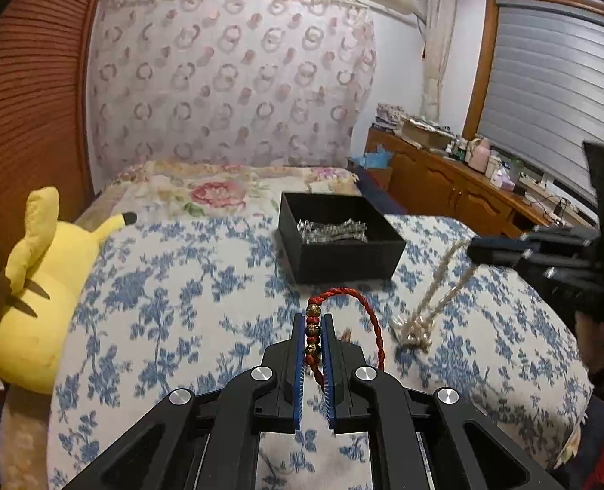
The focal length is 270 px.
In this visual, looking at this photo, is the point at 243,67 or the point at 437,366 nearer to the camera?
the point at 437,366

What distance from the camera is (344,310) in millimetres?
270

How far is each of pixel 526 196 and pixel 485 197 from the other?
42.0 cm

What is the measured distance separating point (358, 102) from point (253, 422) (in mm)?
2402

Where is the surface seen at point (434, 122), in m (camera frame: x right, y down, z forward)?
(1.107, -1.056, 1.867)

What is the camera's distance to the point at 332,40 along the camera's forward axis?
1.664m

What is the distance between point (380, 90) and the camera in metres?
2.038

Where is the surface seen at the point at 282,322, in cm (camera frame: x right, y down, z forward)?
(-1.9, 7.4, 24.7)

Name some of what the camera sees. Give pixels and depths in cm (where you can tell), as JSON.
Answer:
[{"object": "black box", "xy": [340, 239]}, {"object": "blue-flowered bedspread", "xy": [177, 300], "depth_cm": 24.7}, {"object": "necklace", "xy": [426, 308]}, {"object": "cluttered wooden cabinet", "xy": [456, 179], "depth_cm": 141.2}, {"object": "yellow plush toy", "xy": [39, 291]}]

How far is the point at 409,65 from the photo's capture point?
6.249 feet

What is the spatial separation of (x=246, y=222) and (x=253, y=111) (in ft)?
5.988

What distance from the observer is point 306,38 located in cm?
161.5

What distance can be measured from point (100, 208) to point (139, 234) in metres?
0.752

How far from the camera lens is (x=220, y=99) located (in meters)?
1.734

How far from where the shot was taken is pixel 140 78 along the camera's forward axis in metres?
1.405

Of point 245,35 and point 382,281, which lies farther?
point 245,35

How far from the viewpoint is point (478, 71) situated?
1381 mm
